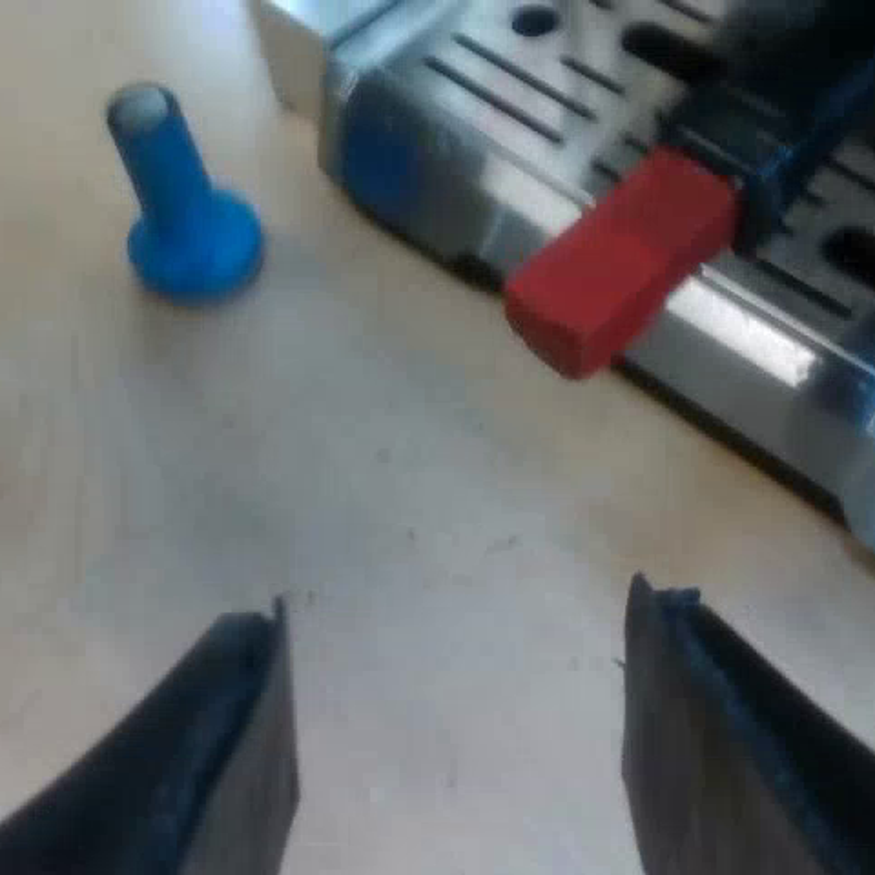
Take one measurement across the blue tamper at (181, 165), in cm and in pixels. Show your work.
True size ≈ 7.5 cm
Opposite edges: (169, 90), (205, 302)
Size in the image = √((205 − 169)² + (302 − 90)²) = 215 px
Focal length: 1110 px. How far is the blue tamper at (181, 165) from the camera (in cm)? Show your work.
Depth = focal length × true size / size in the image = 1110 × 7.5 / 215 = 38.7 cm
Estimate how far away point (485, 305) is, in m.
0.399
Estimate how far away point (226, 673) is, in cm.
10.6
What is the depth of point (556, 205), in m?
0.356
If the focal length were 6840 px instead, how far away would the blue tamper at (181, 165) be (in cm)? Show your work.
Depth = focal length × true size / size in the image = 6840 × 7.5 / 215 = 238.6 cm
